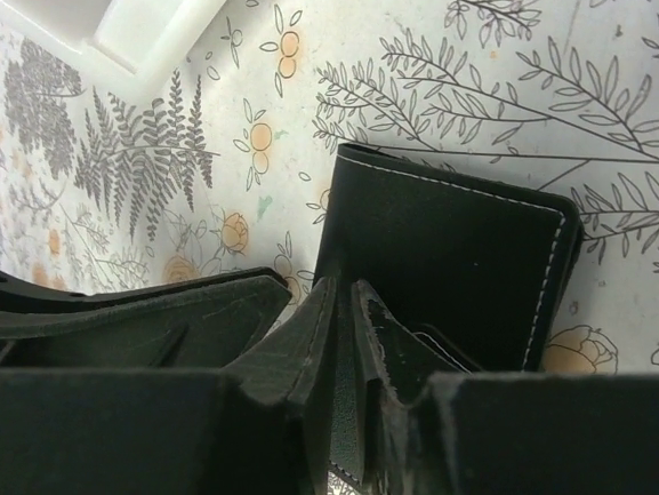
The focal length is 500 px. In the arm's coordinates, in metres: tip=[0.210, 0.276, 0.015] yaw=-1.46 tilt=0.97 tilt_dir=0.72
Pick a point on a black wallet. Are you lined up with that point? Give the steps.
Black wallet: pixel (461, 242)
Spot straight below the gripper: (352, 289)
Offset right in the image: about 0.037 m
Offset up in the image: about 0.018 m
Image right, in the arm's axes = (cos(yaw), sin(yaw)) = (cos(-1.46), sin(-1.46)) = (0.111, -0.994)
Image up, in the arm's axes = (-sin(yaw), cos(yaw)) = (0.994, 0.111)
Move = offset right * image right + offset up * image up = 0.037 * (0.111, -0.994) + 0.018 * (0.994, 0.111) = (0.022, -0.035) m
New position = tip + move = (0.210, 0.276) + (0.022, -0.035) = (0.232, 0.241) m
Distance to move = sqrt(0.022^2 + (-0.035)^2) = 0.041 m
Lined up (within 0.02 m)? 0.041 >= 0.02, so no
